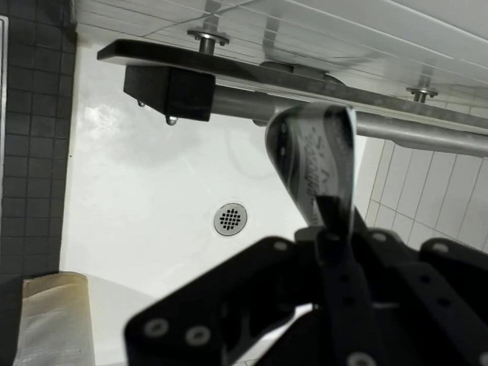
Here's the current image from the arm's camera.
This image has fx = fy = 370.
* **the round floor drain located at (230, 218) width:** 5in.
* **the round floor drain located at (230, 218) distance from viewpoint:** 49in.
